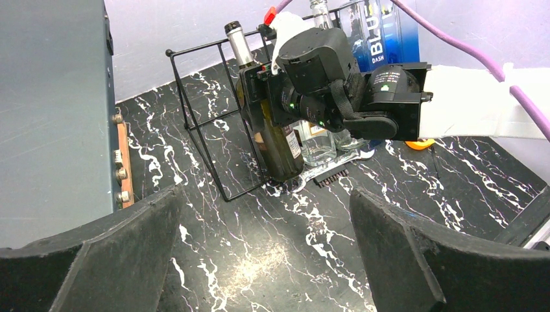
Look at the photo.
Q1. How far does the arm still need to advance before the fingertips are even with the black cap at (x=233, y=25)? No need to be exact.
A1. 38 cm

Q2. how far left or right do the fingers have to go to be in line with the black cap at (x=233, y=25)
No need to be exact.
A2. left 6 cm

Q3. In a straight line, how far is the wine bottle at (x=275, y=140) from the fingertips? No need to be exact.
A3. 36 cm

